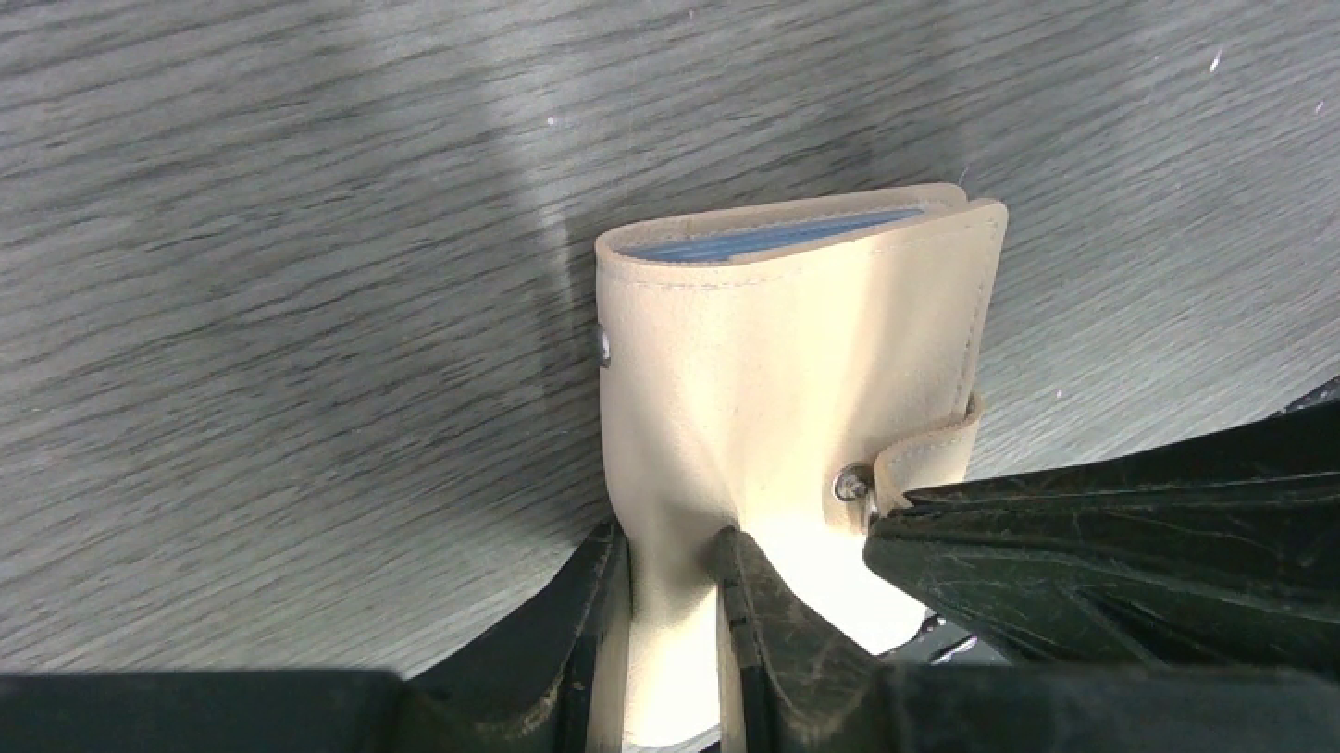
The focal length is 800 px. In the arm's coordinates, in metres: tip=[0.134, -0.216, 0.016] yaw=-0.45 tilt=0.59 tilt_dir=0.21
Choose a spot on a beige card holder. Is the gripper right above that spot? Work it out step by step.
Beige card holder: at (793, 313)
Where the gripper would land: (663, 544)
Offset right in the picture: about 0.015 m
Offset up in the picture: about 0.046 m
Picture right, in the arm's axes = (cos(yaw), sin(yaw)) = (cos(-0.45), sin(-0.45)) = (0.900, -0.435)
Picture up, in the arm's axes = (-sin(yaw), cos(yaw)) = (0.435, 0.900)
Move = offset right * picture right + offset up * picture up = 0.015 * (0.900, -0.435) + 0.046 * (0.435, 0.900) = (0.034, 0.035) m
Goal = tip + move = (0.134, -0.216) + (0.034, 0.035) = (0.168, -0.181) m
Length of the move = sqrt(0.034^2 + 0.035^2) = 0.049 m
Lined up (within 0.02 m)? 0.049 >= 0.02, so no
